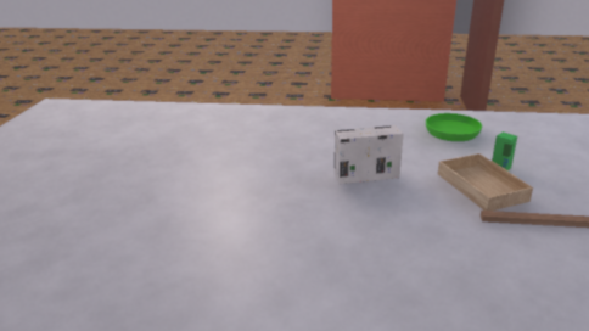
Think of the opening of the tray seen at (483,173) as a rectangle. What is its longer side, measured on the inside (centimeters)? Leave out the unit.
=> 12.6
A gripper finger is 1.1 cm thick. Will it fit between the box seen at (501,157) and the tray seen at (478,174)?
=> Yes.
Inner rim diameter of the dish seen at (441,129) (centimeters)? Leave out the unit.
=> 10.6
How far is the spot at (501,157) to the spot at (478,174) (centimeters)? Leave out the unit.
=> 5.0
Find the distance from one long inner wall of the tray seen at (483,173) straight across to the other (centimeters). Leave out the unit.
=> 7.9
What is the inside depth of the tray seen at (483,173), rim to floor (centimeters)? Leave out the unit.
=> 2.4
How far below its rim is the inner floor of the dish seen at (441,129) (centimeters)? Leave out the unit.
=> 1.5
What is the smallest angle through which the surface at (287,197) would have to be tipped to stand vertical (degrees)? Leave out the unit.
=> 90
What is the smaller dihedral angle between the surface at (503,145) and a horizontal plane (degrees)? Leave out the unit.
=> 90
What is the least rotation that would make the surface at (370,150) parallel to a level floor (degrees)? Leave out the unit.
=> 90
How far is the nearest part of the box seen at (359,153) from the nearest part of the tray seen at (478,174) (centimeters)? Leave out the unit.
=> 6.8
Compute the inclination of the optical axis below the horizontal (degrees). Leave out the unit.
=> 27
